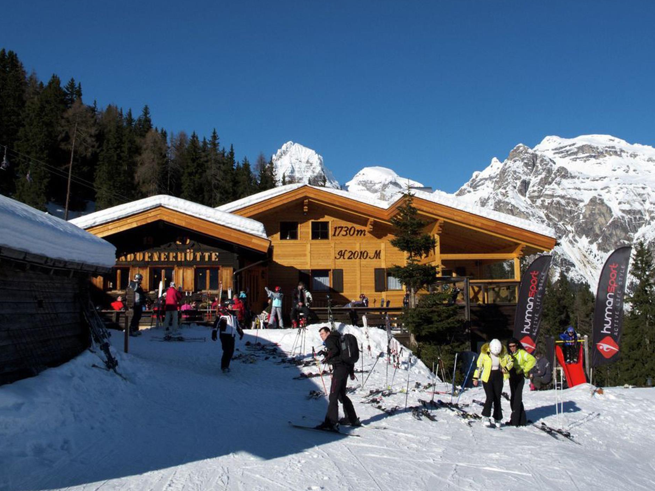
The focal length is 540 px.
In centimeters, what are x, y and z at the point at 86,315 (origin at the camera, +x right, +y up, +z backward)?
(-463, -134, -1032)

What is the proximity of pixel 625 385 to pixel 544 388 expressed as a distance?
373 cm

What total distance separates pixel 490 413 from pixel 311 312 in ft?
33.3

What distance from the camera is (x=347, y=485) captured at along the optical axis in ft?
18.0

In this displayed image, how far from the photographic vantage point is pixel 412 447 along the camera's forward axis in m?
7.17

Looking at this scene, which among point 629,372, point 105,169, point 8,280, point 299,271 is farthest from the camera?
point 105,169

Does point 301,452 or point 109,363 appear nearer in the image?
point 301,452

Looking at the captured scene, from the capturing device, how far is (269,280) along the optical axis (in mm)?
23929

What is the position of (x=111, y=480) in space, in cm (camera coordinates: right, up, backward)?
(-213, -233, -531)

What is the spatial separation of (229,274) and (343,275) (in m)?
5.96

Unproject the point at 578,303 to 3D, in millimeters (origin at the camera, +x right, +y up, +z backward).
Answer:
(34912, -8125, -74705)

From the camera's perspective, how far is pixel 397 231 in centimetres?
1814

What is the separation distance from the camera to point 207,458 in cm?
615

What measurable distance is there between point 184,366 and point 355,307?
7.31 meters

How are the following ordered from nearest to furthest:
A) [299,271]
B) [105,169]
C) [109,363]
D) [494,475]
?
1. [494,475]
2. [109,363]
3. [299,271]
4. [105,169]

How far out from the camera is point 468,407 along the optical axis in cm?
1026

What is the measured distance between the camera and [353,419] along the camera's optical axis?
8.04 metres

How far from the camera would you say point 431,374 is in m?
14.6

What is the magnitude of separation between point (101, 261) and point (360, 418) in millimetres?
5810

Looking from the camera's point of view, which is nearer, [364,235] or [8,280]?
[8,280]

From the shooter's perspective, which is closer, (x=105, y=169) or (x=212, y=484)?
(x=212, y=484)

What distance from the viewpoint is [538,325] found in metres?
16.2

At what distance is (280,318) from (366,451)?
11.7 meters
